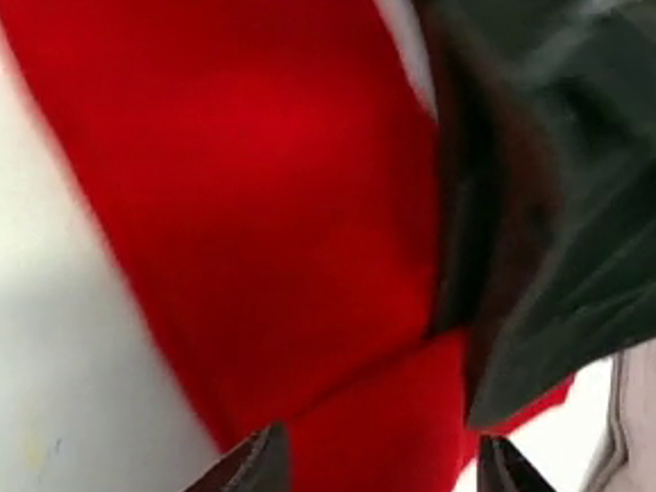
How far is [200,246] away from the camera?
0.192 metres

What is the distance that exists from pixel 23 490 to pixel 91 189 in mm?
61

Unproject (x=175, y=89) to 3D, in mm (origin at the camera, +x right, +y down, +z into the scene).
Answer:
(-31, -32, 194)

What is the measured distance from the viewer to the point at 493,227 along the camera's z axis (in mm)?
180

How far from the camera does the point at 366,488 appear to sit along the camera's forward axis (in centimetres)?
18.2

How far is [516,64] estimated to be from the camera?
0.107 m

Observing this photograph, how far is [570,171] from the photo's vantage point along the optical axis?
0.127 m

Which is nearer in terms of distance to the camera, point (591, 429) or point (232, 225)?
point (232, 225)

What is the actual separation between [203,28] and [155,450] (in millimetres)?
90

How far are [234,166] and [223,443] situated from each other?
6.0cm

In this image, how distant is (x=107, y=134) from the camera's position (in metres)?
0.188

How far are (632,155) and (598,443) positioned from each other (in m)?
0.140

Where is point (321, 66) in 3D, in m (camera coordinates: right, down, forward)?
(-0.001, -0.041, 0.211)

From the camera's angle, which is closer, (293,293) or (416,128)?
(293,293)

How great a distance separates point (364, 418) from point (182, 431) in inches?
1.53

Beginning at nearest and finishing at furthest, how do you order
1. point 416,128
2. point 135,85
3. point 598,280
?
point 598,280, point 135,85, point 416,128

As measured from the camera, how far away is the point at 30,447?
0.175 m

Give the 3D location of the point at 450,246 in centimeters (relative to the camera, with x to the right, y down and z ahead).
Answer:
(2.6, 0.0, 18.4)

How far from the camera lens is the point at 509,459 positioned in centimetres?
12.5

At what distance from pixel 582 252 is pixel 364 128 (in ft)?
0.240

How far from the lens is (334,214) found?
20.7 centimetres

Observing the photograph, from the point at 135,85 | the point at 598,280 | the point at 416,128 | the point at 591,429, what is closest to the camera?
the point at 598,280
